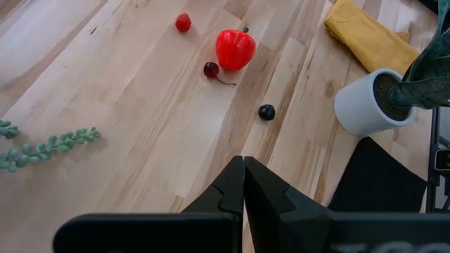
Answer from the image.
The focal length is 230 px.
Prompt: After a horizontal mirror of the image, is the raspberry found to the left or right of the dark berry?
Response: right

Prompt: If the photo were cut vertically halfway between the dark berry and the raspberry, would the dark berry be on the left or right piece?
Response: right

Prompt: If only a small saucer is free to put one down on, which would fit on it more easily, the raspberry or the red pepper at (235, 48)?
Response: the raspberry

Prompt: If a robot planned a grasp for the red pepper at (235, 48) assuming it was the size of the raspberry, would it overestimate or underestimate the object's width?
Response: underestimate

